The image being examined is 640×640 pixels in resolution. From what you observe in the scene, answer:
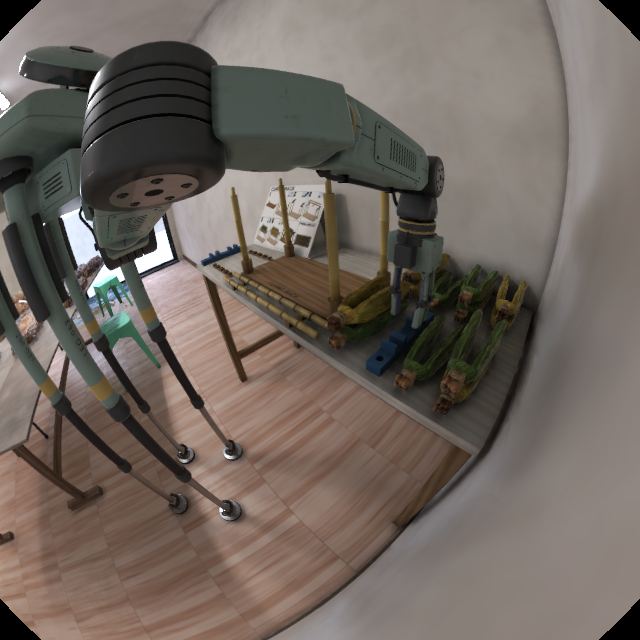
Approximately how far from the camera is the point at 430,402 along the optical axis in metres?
0.376

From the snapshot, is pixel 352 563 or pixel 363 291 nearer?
pixel 363 291

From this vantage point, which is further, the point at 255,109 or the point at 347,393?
the point at 347,393

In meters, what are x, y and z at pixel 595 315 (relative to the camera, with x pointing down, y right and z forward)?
(-0.003, 0.177, 0.095)

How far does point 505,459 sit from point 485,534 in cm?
10.8

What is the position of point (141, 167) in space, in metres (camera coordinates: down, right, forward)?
(-0.070, -0.082, 0.082)

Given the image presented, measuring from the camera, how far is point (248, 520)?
777mm

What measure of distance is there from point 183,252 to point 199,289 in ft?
4.931

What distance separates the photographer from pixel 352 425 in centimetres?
115.2

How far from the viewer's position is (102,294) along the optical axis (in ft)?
6.891

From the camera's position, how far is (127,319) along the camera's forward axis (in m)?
1.358

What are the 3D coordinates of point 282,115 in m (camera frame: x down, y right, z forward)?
(-0.120, -0.022, 0.116)

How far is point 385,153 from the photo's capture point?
7.87 inches

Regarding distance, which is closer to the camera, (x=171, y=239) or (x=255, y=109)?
(x=255, y=109)

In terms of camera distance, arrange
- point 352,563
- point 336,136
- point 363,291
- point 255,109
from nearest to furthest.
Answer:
point 255,109
point 336,136
point 363,291
point 352,563

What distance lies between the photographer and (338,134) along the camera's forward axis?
137 mm

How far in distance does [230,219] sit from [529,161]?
1840mm

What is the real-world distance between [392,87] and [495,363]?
0.813 meters

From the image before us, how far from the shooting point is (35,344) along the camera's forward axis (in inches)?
25.03

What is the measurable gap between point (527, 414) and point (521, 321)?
46.7 cm

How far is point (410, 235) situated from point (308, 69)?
3.071 ft

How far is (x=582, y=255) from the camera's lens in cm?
15.8

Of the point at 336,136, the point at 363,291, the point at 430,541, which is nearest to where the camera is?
the point at 336,136
